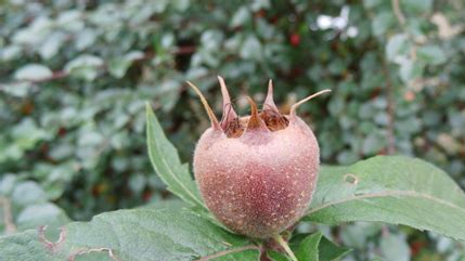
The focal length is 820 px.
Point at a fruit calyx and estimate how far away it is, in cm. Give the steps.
Pixel: (256, 115)
Endpoints: (206, 112), (330, 91)
Span in the image = sqrt((330 - 206)^2 + (112 - 91)^2) = 126 px
Real span: about 3.1 cm
Depth = focal length * real span / span in the image = 820 * 3.1 / 126 = 20.2 cm
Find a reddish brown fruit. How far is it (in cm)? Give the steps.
Pixel: (257, 167)
Endpoints: (248, 99), (266, 237)
Span in the image = sqrt((266 - 248)^2 + (237 - 99)^2) = 139 px
Real span: about 3.4 cm
Depth = focal length * real span / span in the image = 820 * 3.4 / 139 = 20.1 cm
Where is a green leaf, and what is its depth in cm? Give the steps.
Pixel: (169, 162)
Endpoints: (146, 105), (193, 205)
Span in the image = sqrt((193 - 146)^2 + (205 - 105)^2) = 110 px
Real span: about 3.2 cm
Depth = focal length * real span / span in the image = 820 * 3.2 / 110 = 23.9 cm
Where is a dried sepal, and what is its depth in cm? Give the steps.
Pixel: (229, 114)
Endpoints: (220, 76), (234, 136)
Span in the image = sqrt((234 - 220)^2 + (136 - 76)^2) = 62 px
Real span: about 1.6 cm
Depth = focal length * real span / span in the image = 820 * 1.6 / 62 = 21.2 cm
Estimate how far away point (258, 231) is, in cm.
20.7
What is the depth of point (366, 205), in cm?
21.8
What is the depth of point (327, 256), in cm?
22.8
